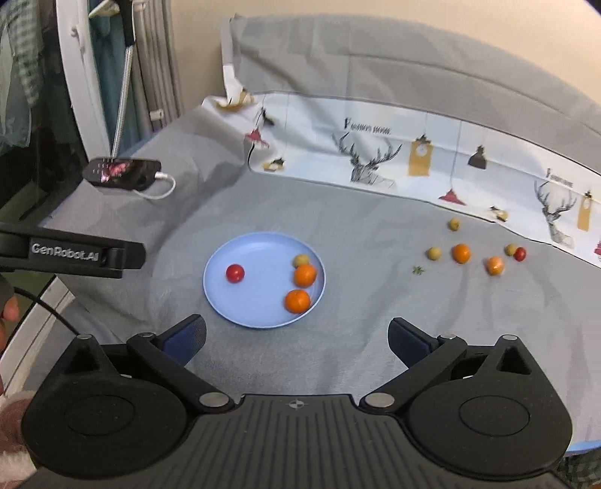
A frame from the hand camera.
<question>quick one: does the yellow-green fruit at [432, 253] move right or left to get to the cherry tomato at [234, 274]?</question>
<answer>left</answer>
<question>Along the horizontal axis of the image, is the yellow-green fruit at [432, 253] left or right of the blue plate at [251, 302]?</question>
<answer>right</answer>
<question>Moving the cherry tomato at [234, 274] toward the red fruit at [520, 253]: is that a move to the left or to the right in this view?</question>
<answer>right</answer>
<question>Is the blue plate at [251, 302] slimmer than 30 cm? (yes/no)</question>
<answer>yes</answer>
